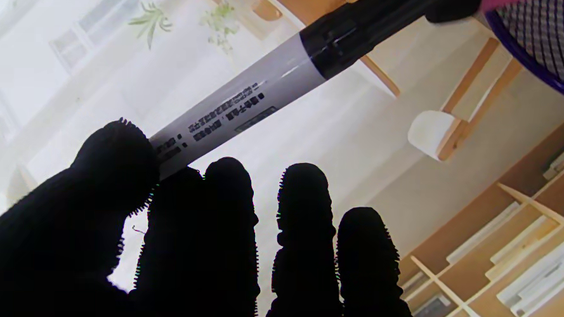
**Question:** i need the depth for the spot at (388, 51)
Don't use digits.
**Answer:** forty-two centimetres

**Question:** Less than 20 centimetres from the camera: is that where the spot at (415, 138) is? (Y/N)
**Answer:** N

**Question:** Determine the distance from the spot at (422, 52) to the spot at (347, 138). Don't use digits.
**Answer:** twelve centimetres

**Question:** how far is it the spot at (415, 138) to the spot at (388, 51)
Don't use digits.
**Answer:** ten centimetres

